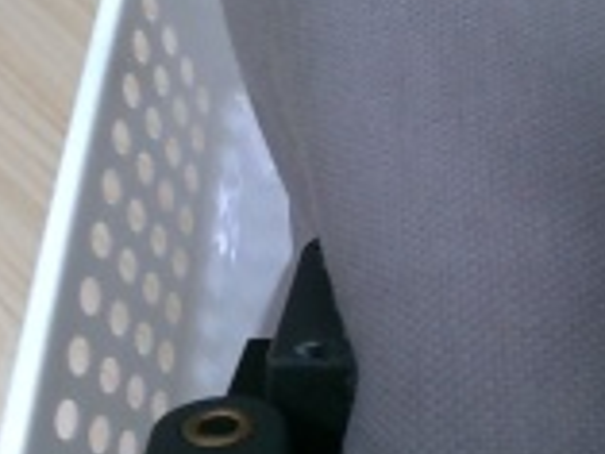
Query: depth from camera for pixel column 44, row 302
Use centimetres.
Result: 18.0 centimetres
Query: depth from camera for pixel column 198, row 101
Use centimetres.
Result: 26.8 centimetres
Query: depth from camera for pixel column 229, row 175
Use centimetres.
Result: 27.6 centimetres
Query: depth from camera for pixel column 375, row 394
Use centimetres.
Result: 7.8 centimetres
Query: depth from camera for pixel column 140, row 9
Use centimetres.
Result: 22.5 centimetres
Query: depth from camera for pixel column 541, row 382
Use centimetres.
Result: 7.3 centimetres
